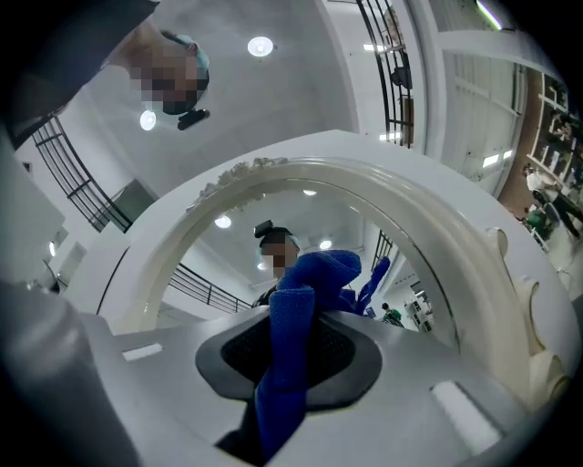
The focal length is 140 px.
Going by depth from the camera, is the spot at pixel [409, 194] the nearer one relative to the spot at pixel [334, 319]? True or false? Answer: false
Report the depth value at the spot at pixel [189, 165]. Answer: approximately 3.088 m
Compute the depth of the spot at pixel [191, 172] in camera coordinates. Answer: approximately 3.250 m
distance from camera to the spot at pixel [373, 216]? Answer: approximately 0.169 m
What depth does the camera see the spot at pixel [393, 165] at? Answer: approximately 0.233 m
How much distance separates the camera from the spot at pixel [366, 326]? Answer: approximately 0.060 m
